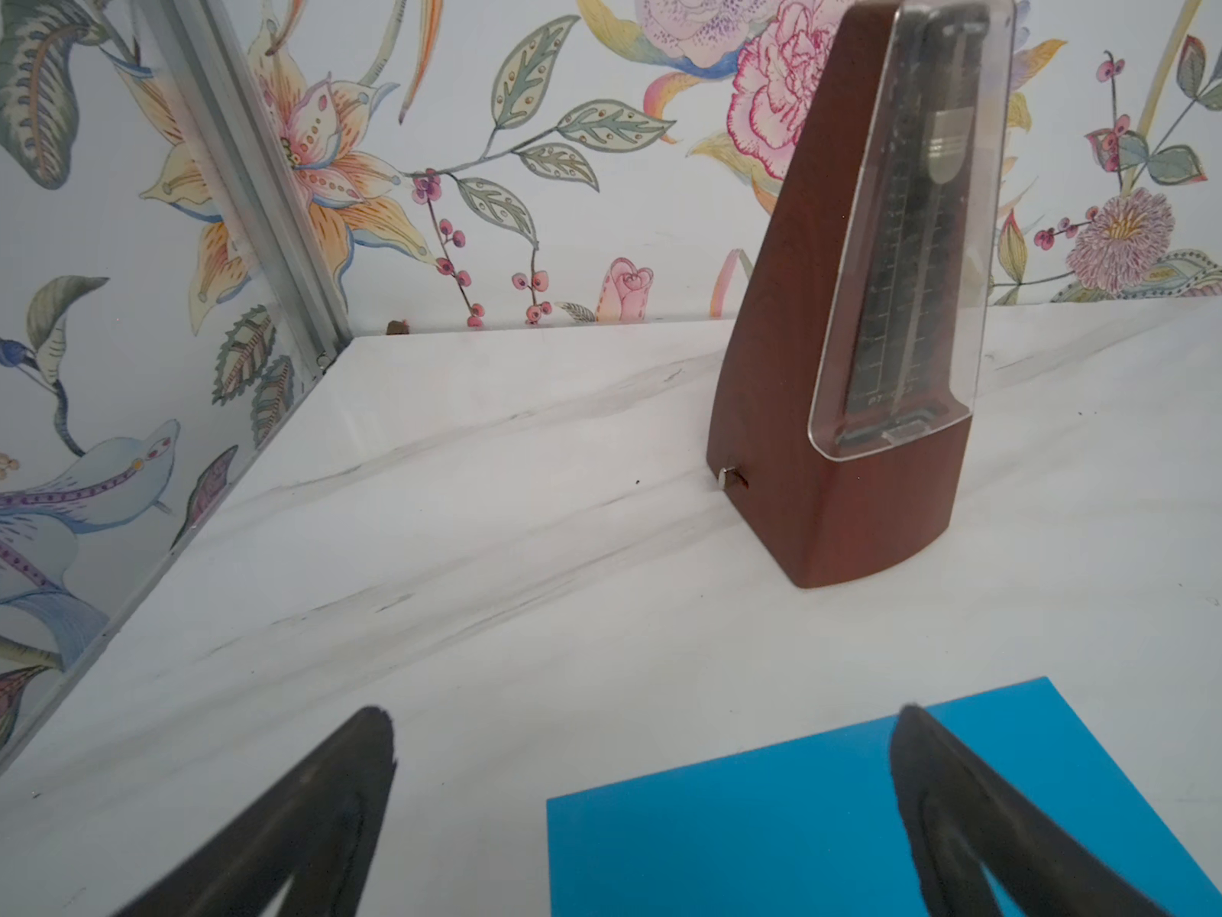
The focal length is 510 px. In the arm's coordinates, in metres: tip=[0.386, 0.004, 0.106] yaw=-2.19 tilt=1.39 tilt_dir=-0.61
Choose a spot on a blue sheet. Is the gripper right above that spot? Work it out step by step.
Blue sheet: at (789, 832)
Going straight down, the gripper lands at: (652, 909)
Offset right in the image ~ 0.045 m
Offset up in the image ~ 0.018 m
Image right, in the arm's axes = (cos(yaw), sin(yaw)) = (cos(-2.19), sin(-2.19)) = (-0.580, -0.814)
Image up, in the arm's axes = (-sin(yaw), cos(yaw)) = (0.814, -0.580)
Move = offset right * image right + offset up * image up = 0.045 * (-0.580, -0.814) + 0.018 * (0.814, -0.580) = (-0.011, -0.047) m
Target = tip + move = (0.386, 0.004) + (-0.011, -0.047) = (0.375, -0.043) m
Distance to move = sqrt((-0.011)**2 + (-0.047)**2) = 0.048 m
Lined up (within 0.02 m)? 0.048 >= 0.02, so no
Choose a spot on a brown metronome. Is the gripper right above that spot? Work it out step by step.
Brown metronome: at (852, 382)
Going straight down, the gripper lands at: (652, 909)
Offset right in the image ~ 0.084 m
Offset up in the image ~ 0.127 m
Image right, in the arm's axes = (cos(yaw), sin(yaw)) = (cos(-2.19), sin(-2.19)) = (-0.580, -0.814)
Image up, in the arm's axes = (-sin(yaw), cos(yaw)) = (0.814, -0.580)
Move = offset right * image right + offset up * image up = 0.084 * (-0.580, -0.814) + 0.127 * (0.814, -0.580) = (0.055, -0.142) m
Target = tip + move = (0.386, 0.004) + (0.055, -0.142) = (0.441, -0.138) m
Distance to move = sqrt(0.055**2 + (-0.142)**2) = 0.152 m
Lined up (within 0.02 m)? 0.152 >= 0.02, so no
